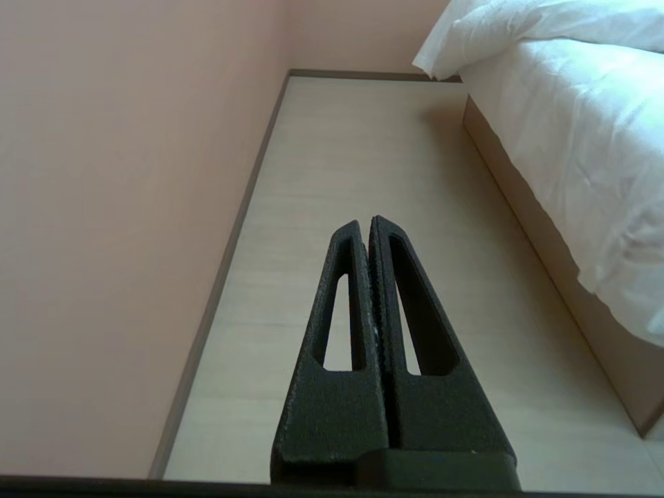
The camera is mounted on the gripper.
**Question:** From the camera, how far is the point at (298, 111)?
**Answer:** About 2.12 m.

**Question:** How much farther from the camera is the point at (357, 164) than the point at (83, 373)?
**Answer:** About 1.20 m.

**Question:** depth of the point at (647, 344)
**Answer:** 0.81 m from the camera.

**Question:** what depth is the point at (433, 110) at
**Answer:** Around 2.20 m.

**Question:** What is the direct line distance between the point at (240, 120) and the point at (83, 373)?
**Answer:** Best guess: 0.96 m.

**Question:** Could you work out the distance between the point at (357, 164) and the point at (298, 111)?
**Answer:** My estimate is 0.59 m.

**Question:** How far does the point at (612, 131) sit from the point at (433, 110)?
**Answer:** My estimate is 1.61 m.

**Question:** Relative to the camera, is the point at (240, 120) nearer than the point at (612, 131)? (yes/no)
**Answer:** No

